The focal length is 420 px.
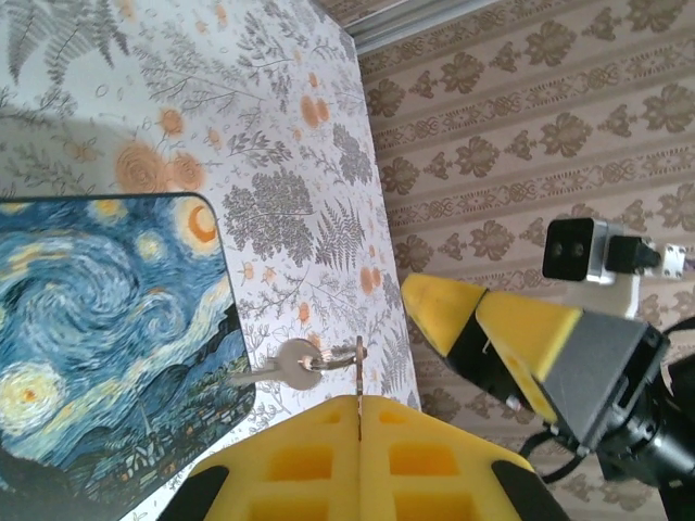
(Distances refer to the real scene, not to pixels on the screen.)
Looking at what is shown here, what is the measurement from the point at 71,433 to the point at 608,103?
2.396ft

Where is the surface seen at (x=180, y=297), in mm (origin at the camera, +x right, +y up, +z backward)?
(-84, -18, -208)

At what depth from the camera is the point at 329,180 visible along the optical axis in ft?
1.790

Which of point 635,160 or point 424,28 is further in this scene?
point 424,28

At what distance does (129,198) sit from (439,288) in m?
0.195

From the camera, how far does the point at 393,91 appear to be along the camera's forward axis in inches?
29.48

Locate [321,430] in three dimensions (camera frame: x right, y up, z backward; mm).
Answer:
(-5, -30, -74)

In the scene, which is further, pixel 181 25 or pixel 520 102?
pixel 520 102

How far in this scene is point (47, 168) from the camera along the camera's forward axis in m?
0.232

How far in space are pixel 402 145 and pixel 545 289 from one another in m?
0.342

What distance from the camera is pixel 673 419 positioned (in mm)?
251

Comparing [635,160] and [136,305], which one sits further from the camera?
[635,160]

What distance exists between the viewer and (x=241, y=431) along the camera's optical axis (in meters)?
0.336

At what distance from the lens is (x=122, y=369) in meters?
0.174

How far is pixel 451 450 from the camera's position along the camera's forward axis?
6.9cm

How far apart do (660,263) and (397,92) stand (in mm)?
593

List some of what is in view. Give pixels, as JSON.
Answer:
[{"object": "key", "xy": [292, 367]}]

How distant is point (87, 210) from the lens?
0.560 ft
